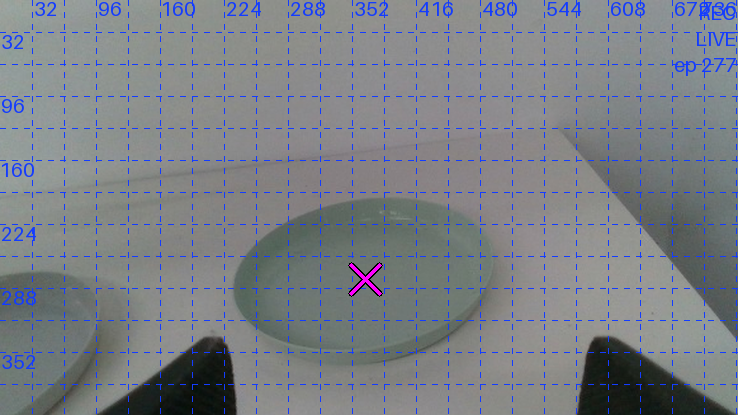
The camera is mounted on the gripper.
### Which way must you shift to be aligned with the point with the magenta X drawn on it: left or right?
left

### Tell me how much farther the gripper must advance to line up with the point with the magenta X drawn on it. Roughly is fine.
0.29 metres

